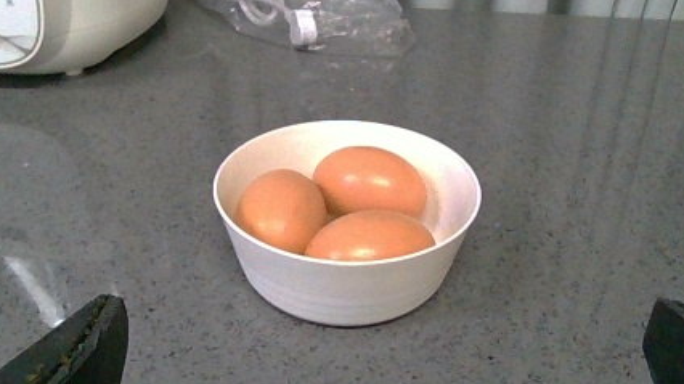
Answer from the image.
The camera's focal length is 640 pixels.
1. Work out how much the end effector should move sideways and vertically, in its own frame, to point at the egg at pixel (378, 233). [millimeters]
right by 13 and down by 80
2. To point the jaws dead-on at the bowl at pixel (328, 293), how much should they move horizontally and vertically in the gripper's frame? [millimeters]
left by 7 and down by 96
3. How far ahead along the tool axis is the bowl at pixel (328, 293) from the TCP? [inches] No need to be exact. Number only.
5
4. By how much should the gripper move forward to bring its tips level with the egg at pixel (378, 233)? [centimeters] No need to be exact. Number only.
13
